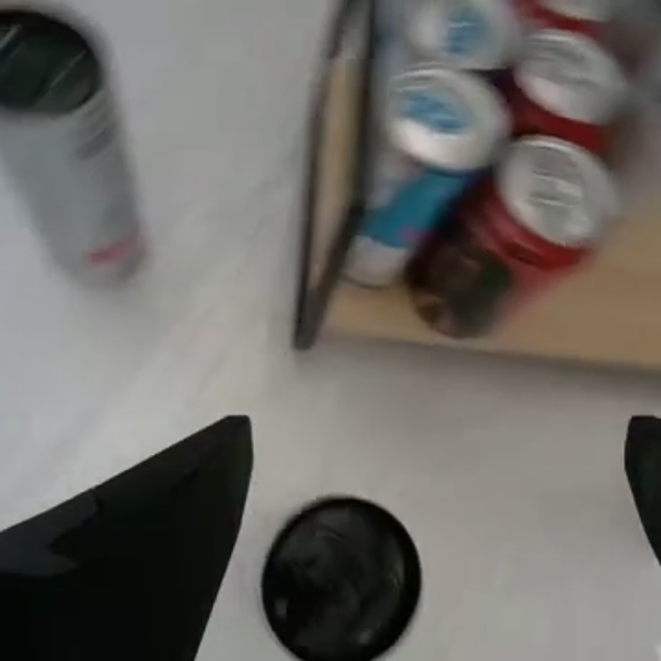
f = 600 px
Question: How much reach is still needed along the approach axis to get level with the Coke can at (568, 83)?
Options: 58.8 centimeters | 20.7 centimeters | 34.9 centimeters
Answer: 20.7 centimeters

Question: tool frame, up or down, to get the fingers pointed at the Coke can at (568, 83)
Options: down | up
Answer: up

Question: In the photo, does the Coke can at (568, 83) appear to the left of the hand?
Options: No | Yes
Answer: No

